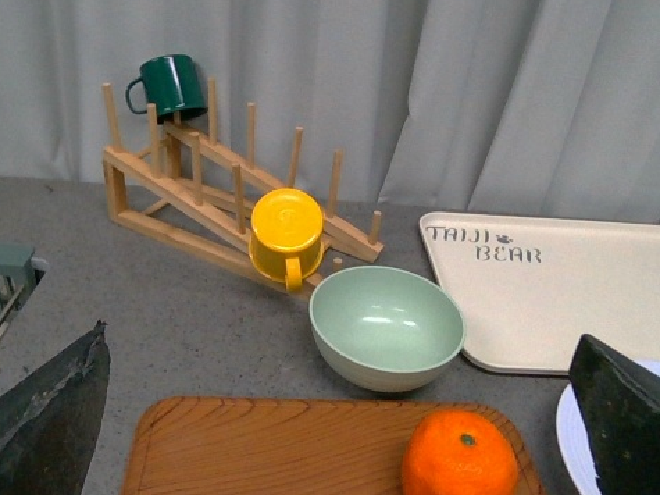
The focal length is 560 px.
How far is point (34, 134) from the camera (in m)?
0.75
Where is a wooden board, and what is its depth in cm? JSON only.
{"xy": [239, 484], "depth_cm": 39.4}
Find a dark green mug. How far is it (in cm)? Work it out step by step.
Location: (168, 77)
Endpoints: (153, 58), (169, 114)
Size in the image = sqrt((169 - 153)**2 + (114 - 58)**2) = 58 px
True size ~ 7.0 cm
Distance from the camera = focal length * true size / size in the image = 560 * 7.0 / 58 = 67.6 cm
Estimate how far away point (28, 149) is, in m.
0.76
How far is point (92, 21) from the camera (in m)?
0.67
